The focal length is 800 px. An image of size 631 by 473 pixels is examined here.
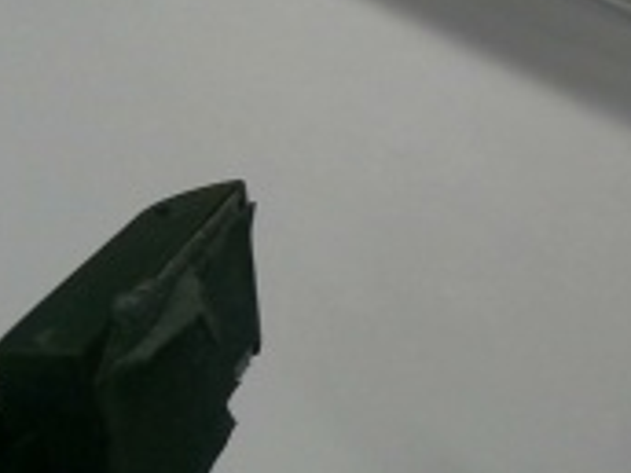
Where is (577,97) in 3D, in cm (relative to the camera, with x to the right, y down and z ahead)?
(8.3, -4.4, 24.1)

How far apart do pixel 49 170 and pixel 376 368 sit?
0.419 ft

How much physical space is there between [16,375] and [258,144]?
0.625 ft

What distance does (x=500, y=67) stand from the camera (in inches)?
10.06

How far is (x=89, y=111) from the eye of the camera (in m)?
0.282

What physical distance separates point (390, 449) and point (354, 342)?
30 millimetres

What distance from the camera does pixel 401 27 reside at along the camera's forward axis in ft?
0.905

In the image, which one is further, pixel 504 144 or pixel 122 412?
pixel 504 144

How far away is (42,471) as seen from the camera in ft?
0.244

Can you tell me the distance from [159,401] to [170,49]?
232 mm

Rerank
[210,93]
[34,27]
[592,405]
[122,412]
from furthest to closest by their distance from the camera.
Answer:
[34,27] → [210,93] → [592,405] → [122,412]

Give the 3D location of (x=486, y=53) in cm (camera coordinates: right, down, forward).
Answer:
(5.7, -6.2, 26.1)

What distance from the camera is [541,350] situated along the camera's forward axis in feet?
0.645

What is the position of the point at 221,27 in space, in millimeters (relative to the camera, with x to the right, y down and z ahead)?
(-32, -75, 295)

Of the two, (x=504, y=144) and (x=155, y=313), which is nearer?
(x=155, y=313)

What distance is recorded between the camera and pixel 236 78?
0.278 m

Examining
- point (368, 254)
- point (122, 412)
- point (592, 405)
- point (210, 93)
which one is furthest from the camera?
point (210, 93)

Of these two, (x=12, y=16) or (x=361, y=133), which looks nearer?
(x=361, y=133)

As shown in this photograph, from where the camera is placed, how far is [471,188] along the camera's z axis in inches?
9.05

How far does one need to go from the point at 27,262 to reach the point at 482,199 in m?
0.131

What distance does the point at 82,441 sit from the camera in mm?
72

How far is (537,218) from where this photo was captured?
219mm

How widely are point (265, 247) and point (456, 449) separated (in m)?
0.081
